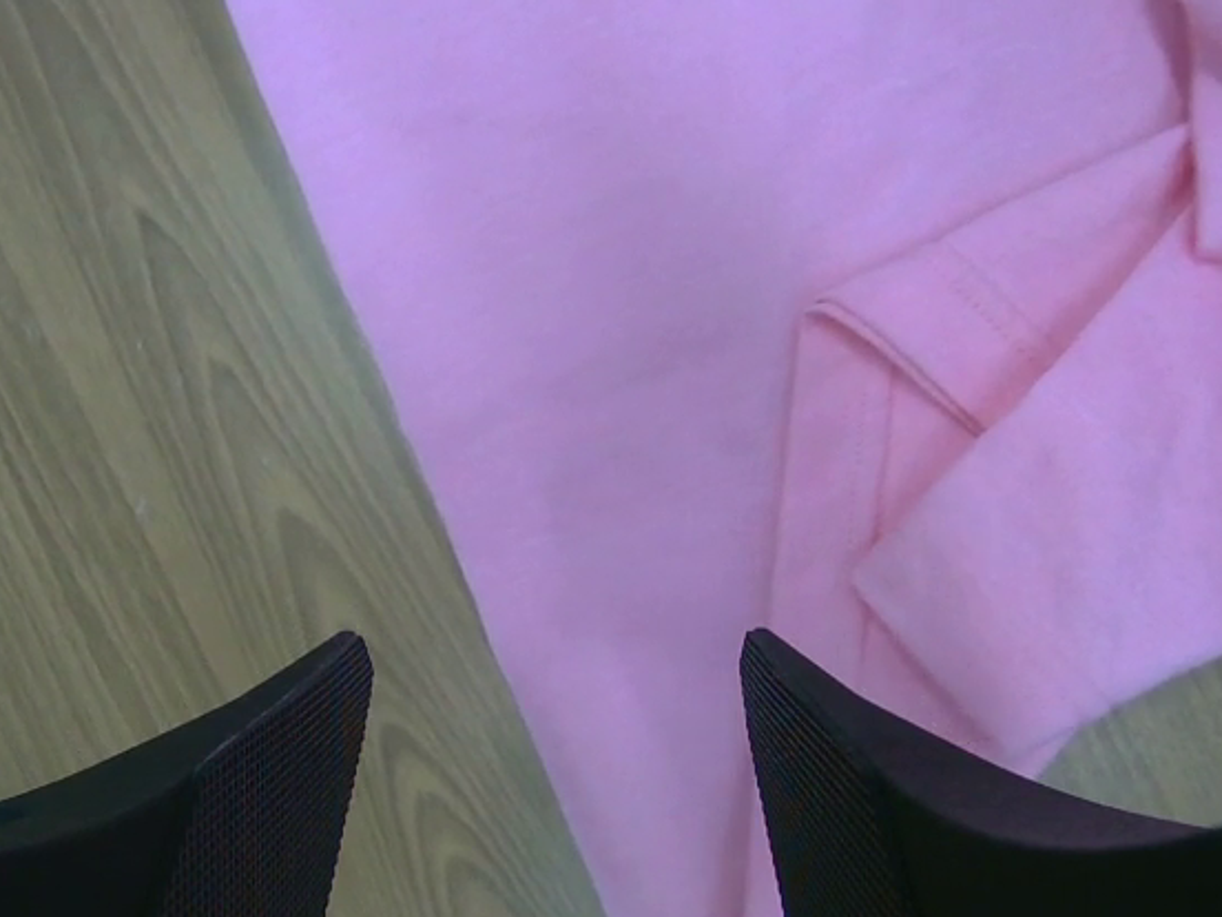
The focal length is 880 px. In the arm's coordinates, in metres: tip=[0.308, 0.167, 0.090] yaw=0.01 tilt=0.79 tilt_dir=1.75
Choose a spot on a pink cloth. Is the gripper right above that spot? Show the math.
Pink cloth: at (846, 326)
Where the gripper would land: (612, 585)
Error right in the image ≈ 0.056 m
Error up in the image ≈ 0.061 m
Image right, in the arm's axes = (cos(yaw), sin(yaw)) = (cos(0.01), sin(0.01)) = (1.000, 0.010)
Image up, in the arm's axes = (-sin(yaw), cos(yaw)) = (-0.010, 1.000)
Move = error right · image right + error up · image up = 0.056 · (1.000, 0.010) + 0.061 · (-0.010, 1.000) = (0.055, 0.062) m
Target = tip + move = (0.308, 0.167) + (0.055, 0.062) = (0.363, 0.229) m
Length of the move = √(0.055² + 0.062²) = 0.083 m
Lined up (within 0.02 m)? 0.083 ≥ 0.02, so no
